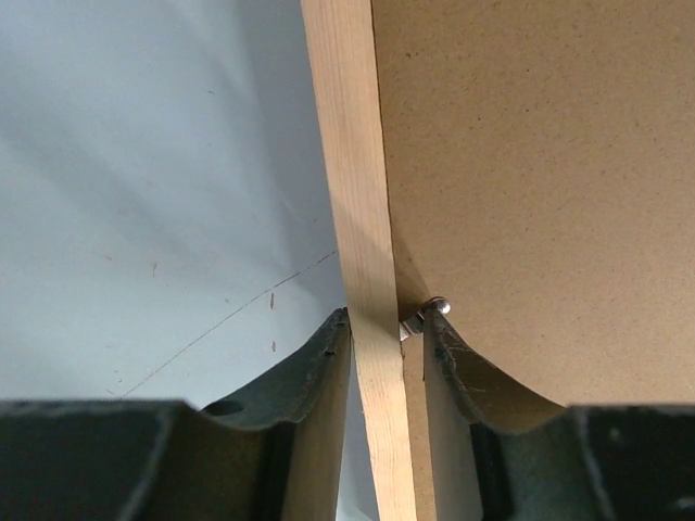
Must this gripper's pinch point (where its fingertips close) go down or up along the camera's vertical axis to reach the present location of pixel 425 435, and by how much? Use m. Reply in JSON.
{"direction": "down", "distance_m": 0.049}

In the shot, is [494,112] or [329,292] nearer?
[494,112]

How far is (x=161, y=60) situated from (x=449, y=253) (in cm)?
9.3

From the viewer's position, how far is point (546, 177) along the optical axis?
4.99 inches

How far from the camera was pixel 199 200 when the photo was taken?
0.14m

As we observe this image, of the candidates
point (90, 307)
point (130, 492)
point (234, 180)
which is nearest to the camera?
point (130, 492)

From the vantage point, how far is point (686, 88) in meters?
0.11

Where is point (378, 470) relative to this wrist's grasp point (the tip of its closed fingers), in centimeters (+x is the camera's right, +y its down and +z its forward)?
(-0.1, 6.2, 3.2)

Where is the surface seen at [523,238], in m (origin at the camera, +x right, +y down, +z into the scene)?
(0.053, -0.007, 0.136)

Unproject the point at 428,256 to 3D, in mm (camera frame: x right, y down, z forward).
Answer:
(25, -1, 140)

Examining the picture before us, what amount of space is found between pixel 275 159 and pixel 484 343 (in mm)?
90

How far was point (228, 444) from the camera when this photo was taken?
4.4cm

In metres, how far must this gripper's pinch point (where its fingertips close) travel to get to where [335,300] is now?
0.02

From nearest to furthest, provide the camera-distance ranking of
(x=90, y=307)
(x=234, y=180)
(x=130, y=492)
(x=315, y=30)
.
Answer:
(x=130, y=492)
(x=315, y=30)
(x=234, y=180)
(x=90, y=307)

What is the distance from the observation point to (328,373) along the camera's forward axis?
93 mm

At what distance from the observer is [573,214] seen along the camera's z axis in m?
0.13

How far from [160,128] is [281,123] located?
0.03 m

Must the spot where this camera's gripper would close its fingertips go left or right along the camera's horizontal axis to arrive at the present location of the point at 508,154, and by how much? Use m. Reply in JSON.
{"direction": "right", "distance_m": 0.031}

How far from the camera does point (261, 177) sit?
138 mm

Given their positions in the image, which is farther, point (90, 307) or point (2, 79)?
point (90, 307)

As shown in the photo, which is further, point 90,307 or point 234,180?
point 90,307

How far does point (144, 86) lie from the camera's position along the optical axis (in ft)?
0.41

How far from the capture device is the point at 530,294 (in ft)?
0.48

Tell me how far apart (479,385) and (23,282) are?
14.6 centimetres

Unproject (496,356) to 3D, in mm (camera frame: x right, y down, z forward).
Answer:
(52, 33, 158)

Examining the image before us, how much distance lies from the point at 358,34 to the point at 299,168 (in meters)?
0.04
